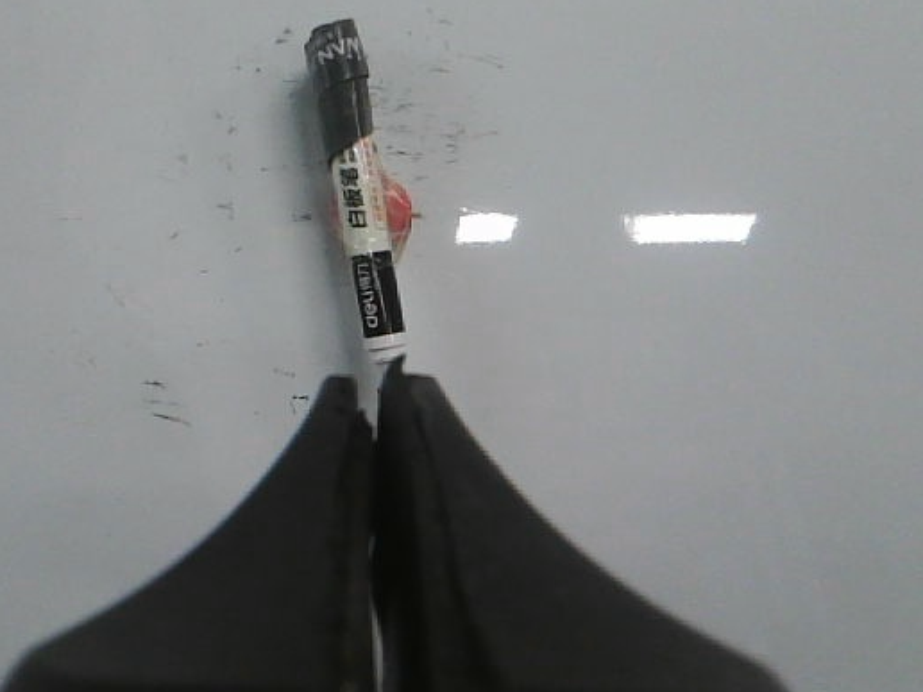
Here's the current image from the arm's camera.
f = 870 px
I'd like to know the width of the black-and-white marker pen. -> Approximately 1.6 cm
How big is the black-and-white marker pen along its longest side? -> Approximately 11.5 cm
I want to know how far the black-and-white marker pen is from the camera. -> Approximately 29.5 cm
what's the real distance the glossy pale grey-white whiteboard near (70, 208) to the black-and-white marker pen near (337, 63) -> Approximately 11.2 cm
